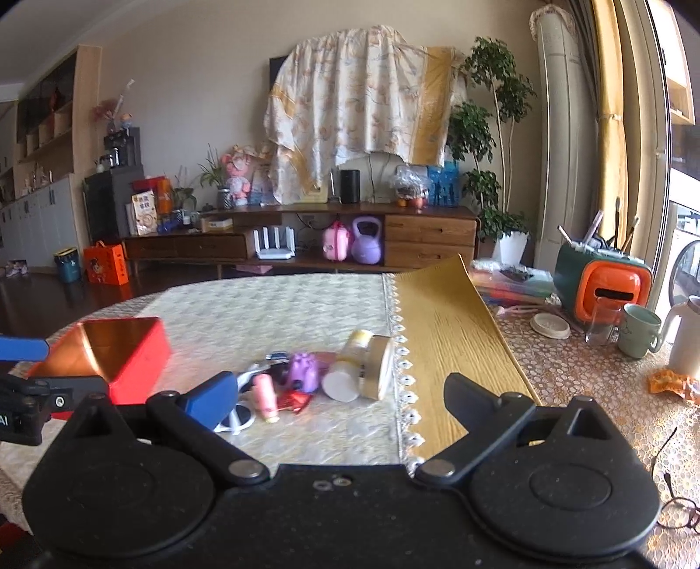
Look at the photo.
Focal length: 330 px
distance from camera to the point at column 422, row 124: 1.6 metres.
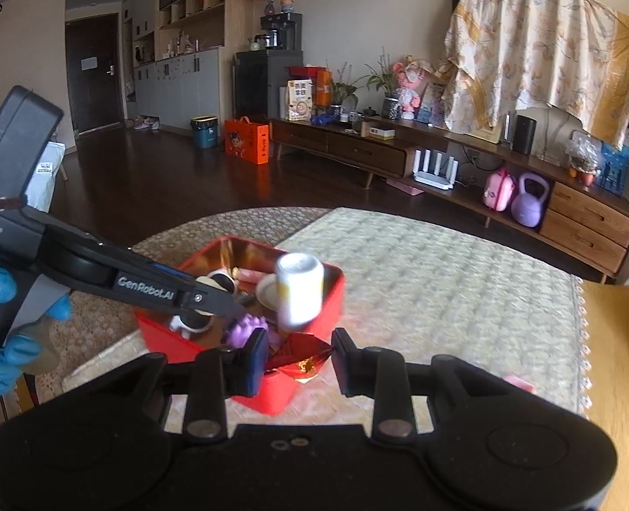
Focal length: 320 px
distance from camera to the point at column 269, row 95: 2.2 metres.
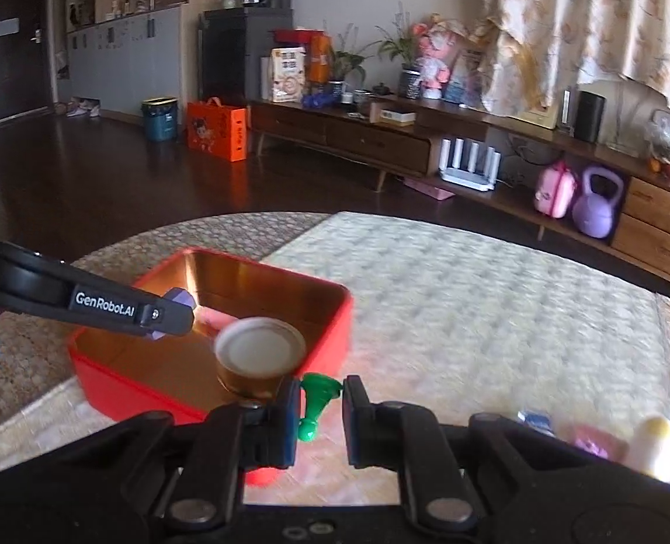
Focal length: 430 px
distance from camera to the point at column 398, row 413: 0.1 metres.
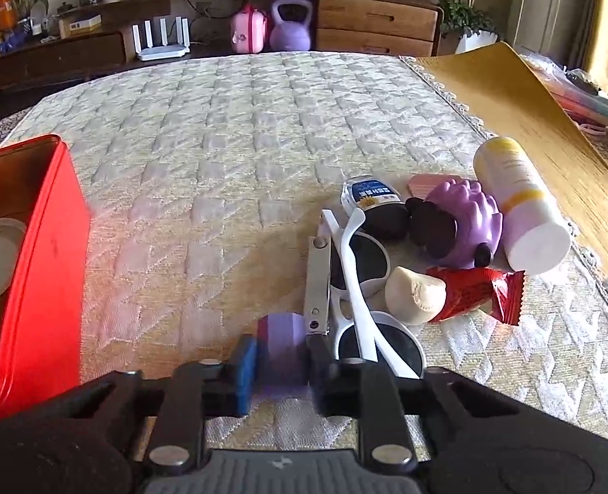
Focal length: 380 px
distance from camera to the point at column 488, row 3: 1.3 metres.
